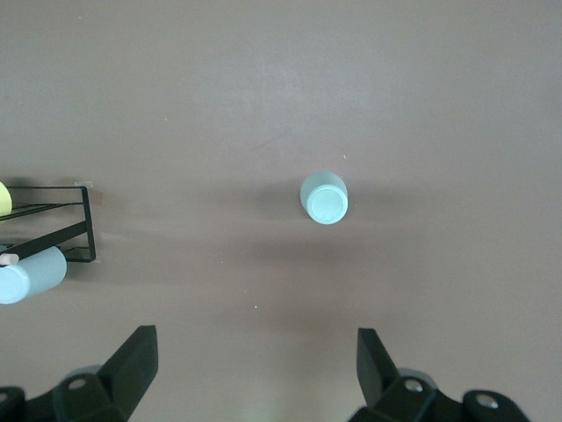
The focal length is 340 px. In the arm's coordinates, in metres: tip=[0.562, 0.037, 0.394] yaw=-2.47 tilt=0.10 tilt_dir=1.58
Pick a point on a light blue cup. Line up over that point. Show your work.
Light blue cup: pixel (322, 189)
Spot straight below the gripper: (288, 202)
Offset right in the picture ≈ 0.049 m
Offset up in the picture ≈ 0.031 m
Picture right, in the arm's axes = (cos(yaw), sin(yaw)) = (cos(-2.47), sin(-2.47)) = (-0.783, -0.622)
Picture up, in the arm's axes = (-sin(yaw), cos(yaw)) = (0.622, -0.783)
Move = offset right * picture right + offset up * picture up = 0.049 * (-0.783, -0.622) + 0.031 * (0.622, -0.783) = (-0.019, -0.055) m
Goal = tip + move = (0.562, 0.037) + (-0.019, -0.055) = (0.543, -0.018) m
Length of the move = sqrt((-0.019)^2 + (-0.055)^2) = 0.058 m
Lined up before moving (within 0.02 m)? 0.058 >= 0.02, so no
